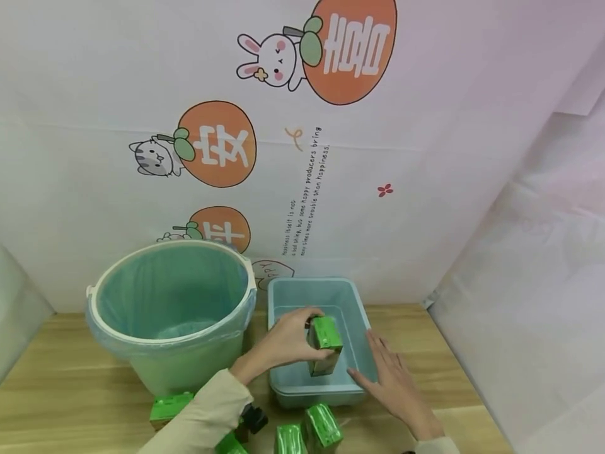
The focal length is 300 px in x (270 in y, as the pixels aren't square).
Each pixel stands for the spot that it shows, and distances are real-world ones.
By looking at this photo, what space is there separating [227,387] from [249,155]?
0.383 metres

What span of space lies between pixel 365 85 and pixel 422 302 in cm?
72.0

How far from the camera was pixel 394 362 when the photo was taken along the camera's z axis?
56.9 centimetres

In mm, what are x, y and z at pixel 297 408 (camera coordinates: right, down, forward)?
(-11, 397, 590)

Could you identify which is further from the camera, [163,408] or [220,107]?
[163,408]

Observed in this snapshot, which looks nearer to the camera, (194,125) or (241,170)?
(194,125)

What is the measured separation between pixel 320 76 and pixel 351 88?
52 mm

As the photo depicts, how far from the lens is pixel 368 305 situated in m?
0.904

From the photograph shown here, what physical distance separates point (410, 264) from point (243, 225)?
0.453m

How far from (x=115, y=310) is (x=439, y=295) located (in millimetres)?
814

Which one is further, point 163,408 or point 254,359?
point 163,408

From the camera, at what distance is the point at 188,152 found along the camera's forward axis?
0.479m

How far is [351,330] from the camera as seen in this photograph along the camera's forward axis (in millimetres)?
725

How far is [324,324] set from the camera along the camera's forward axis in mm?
520

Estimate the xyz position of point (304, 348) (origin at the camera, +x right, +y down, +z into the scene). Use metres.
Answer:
(0.002, 0.204, 0.454)

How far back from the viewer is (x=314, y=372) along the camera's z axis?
0.534 m

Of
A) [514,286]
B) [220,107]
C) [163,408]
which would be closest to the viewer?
[220,107]

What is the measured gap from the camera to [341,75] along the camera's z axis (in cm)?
42.7

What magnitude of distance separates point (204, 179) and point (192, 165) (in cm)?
3.4

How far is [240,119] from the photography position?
449mm

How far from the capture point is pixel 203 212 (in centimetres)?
57.7

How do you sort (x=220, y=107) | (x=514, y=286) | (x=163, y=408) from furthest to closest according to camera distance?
1. (x=514, y=286)
2. (x=163, y=408)
3. (x=220, y=107)

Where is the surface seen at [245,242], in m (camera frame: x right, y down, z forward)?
(-0.120, 0.035, 0.626)
